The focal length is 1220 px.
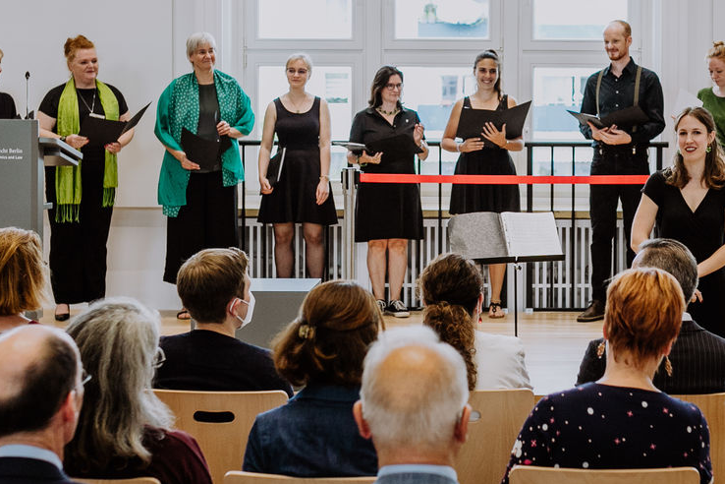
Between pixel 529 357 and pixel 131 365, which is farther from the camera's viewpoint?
pixel 529 357

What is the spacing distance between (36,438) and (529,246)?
3502 mm

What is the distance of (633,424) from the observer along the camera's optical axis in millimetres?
2322

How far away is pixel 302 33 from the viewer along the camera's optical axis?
794cm

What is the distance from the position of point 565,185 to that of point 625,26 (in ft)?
3.94

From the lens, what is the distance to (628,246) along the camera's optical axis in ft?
24.0

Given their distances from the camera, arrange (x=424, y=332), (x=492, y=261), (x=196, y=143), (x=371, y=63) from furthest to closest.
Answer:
(x=371, y=63), (x=196, y=143), (x=492, y=261), (x=424, y=332)

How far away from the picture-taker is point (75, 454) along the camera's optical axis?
2.24 m

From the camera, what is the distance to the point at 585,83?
24.5 feet

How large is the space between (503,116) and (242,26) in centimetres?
225

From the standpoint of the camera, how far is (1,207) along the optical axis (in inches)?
209

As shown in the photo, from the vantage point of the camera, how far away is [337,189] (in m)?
7.68

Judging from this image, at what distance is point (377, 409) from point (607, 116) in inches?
197

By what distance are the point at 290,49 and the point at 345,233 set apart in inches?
89.3

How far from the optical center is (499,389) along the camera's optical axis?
120 inches

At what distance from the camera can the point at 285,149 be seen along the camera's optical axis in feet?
22.5

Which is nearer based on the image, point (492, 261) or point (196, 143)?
point (492, 261)

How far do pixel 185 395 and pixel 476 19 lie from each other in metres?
5.48

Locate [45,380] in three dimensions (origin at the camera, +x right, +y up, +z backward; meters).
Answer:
(-0.45, -0.20, -1.79)

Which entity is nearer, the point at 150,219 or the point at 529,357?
the point at 529,357

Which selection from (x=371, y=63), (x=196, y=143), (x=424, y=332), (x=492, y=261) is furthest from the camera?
(x=371, y=63)

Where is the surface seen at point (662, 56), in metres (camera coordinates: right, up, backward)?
(1.85, 1.14, -7.38)

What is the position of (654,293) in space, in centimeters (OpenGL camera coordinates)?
(60, -11, -249)
